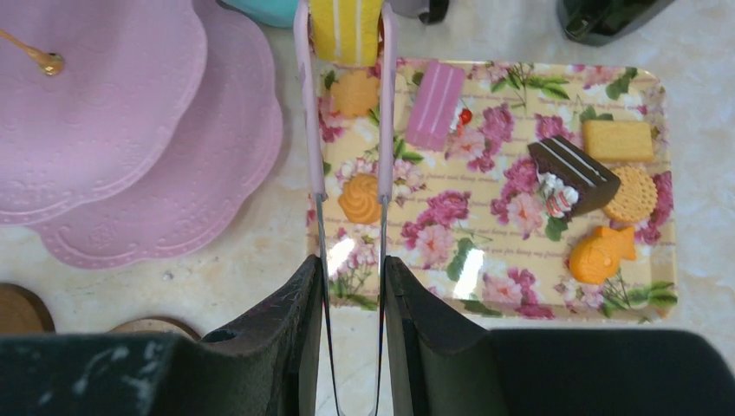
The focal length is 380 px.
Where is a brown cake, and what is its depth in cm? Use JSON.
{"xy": [572, 169], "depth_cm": 28.6}
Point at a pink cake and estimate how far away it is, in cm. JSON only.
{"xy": [436, 106], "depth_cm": 30.1}
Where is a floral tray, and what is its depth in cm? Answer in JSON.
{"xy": [485, 260], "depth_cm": 31.0}
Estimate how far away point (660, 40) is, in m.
0.337
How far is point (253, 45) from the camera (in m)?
0.325
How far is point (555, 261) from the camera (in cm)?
30.8
